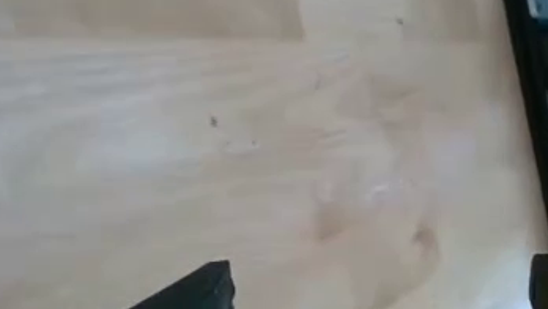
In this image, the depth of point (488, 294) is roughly 0.337 m.
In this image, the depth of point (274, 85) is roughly 0.226 m.
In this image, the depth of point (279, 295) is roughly 0.208 m.
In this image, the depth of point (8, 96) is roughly 0.152 m.
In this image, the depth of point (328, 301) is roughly 0.227 m.
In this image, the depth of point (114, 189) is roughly 0.168 m.
